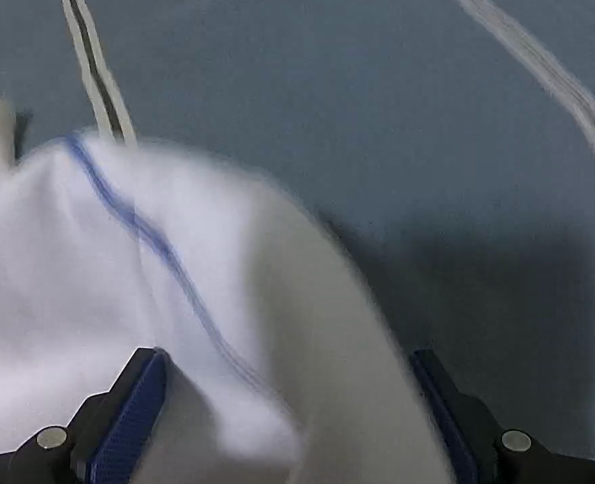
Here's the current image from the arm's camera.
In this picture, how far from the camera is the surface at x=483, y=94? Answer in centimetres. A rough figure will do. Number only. 15
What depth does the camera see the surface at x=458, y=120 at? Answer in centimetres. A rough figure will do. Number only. 15
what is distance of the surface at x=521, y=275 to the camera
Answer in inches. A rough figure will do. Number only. 5
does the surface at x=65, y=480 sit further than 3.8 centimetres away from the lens yes
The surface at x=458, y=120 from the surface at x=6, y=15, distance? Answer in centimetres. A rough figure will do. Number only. 31
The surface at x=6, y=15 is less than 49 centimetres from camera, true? yes
